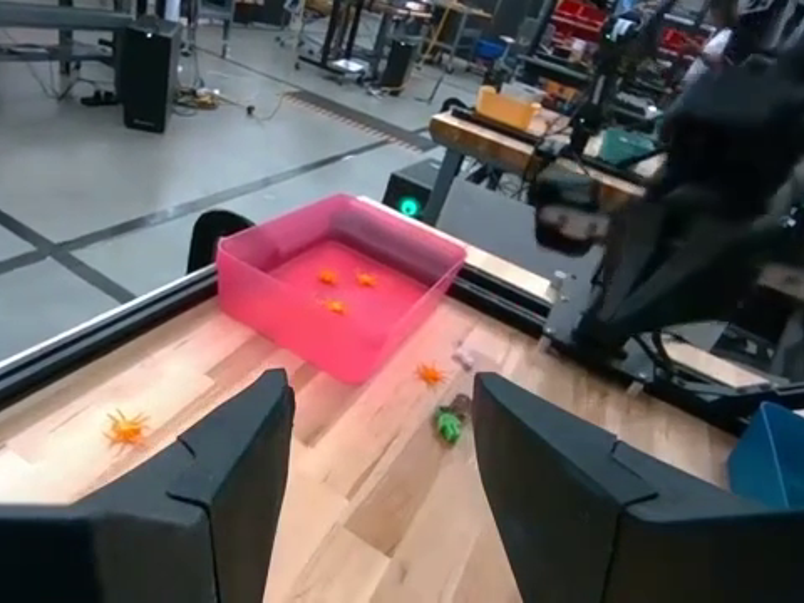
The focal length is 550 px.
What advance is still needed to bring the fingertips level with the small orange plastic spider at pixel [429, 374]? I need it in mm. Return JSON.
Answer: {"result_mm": 383}
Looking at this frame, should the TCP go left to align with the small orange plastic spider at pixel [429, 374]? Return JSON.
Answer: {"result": false}
